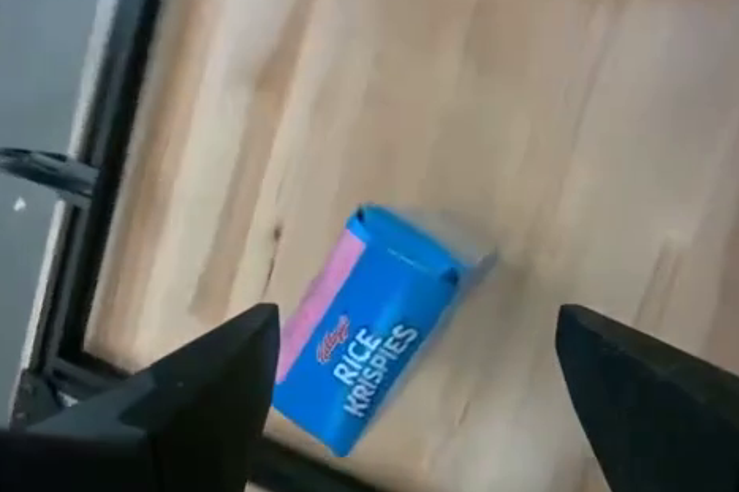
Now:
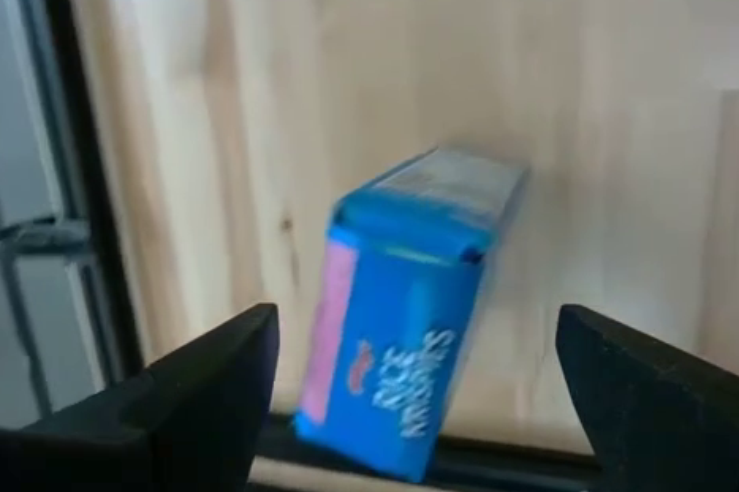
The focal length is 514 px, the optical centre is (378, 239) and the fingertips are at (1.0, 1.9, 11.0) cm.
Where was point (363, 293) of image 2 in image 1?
[359, 278]
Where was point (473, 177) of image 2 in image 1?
[458, 237]
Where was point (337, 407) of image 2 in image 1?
[301, 370]
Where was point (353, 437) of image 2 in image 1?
[303, 401]
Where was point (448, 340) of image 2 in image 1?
[410, 338]
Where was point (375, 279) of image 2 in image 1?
[373, 270]
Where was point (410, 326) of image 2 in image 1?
[386, 316]
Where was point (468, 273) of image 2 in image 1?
[445, 290]
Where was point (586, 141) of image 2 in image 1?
[551, 243]
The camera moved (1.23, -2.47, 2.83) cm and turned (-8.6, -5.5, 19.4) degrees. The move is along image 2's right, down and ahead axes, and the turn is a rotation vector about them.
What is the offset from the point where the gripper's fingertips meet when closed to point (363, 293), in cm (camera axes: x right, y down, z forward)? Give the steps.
Match in image 1: (359, 278)
Lens distortion: small
Without the rotation = (359, 278) rotated by (8.6, 5.5, -19.4) degrees = (409, 198)
Disparity in y = 198 − 293 = -95 px
Pixels from centre = 198 − 239 = -41 px
Depth = (focal length × move down − pixels from centre × move ahead) ÷ disparity = (514 × (-2.47) − (-41) × 2.83) ÷ (-95) = (-1269.58 − (-116.03)) ÷ (-95) = -1153.55 ÷ (-95) = 12.1 cm
Right of the camera = (x − centre x) × depth ÷ focal length = (363 − 378) × 12.1 ÷ 514 = -0.4 cm
Down from the camera = (y − centre y) × depth ÷ focal length = (293 − 239) × 12.1 ÷ 514 = 1.3 cm
From the fingertips = (right, down, depth) − fingertips = (-0.4, 1.3, 12.1) − (1.0, 1.9, 11.0) = (-1.4, -0.6, 1.1) cm
Between the fingers? maybe
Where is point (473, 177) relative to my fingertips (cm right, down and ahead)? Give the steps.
Match in image 1: (458, 237)
Lens distortion: small
Without the rotation = (458, 237) rotated by (8.6, 5.5, -19.4) degrees = (492, 124)
Disparity in y = 124 − 177 = -53 px
Pixels from centre = 124 − 239 = -115 px
Depth = (focal length × move down − pixels from centre × move ahead) ÷ disparity = (514 × (-2.47) − (-115) × 2.83) ÷ (-53) = (-1269.58 − (-325.45)) ÷ (-53) = -944.13 ÷ (-53) = 17.8 cm
Right of the camera = (x − centre x) × depth ÷ focal length = (473 − 378) × 17.8 ÷ 514 = 3.3 cm
Down from the camera = (y − centre y) × depth ÷ focal length = (177 − 239) × 17.8 ÷ 514 = -2.1 cm
From the fingertips = (right, down, depth) − fingertips = (3.3, -2.1, 17.8) − (1.0, 1.9, 11.0) = (2.3, -4.0, 6.8) cm
Between the fingers? no
